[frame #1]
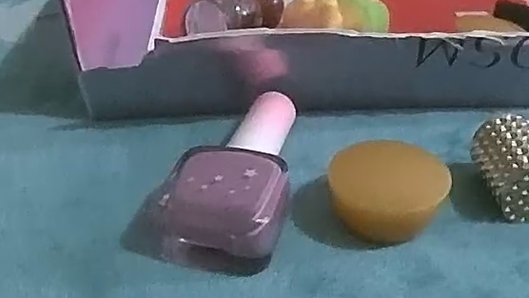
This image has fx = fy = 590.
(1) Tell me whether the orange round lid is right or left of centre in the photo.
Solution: right
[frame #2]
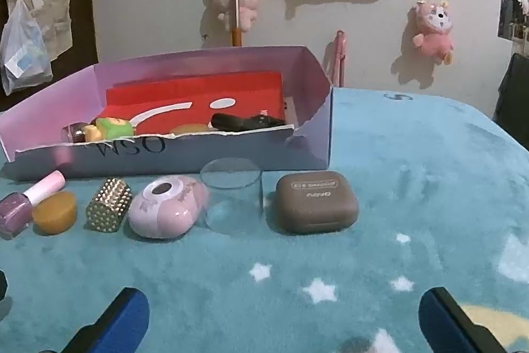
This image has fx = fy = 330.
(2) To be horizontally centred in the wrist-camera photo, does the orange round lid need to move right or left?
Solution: right
